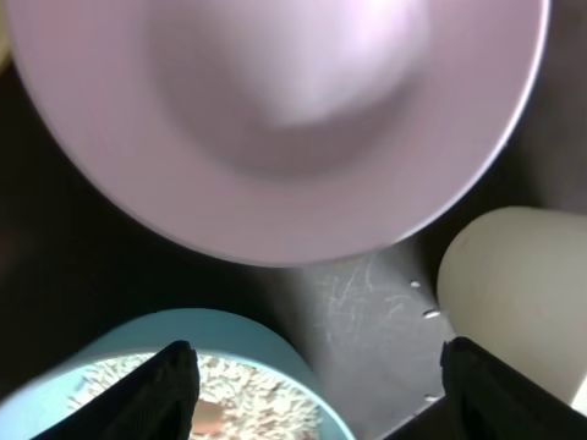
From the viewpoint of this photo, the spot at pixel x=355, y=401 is 16.8 cm away.
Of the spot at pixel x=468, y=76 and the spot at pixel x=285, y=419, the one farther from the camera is the spot at pixel x=285, y=419.
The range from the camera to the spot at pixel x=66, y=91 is 9.1 cm.
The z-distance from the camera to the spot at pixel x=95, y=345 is 13.1 cm.
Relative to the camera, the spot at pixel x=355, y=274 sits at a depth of 15.3 cm.
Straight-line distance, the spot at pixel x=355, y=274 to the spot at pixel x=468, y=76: 8.0 cm.
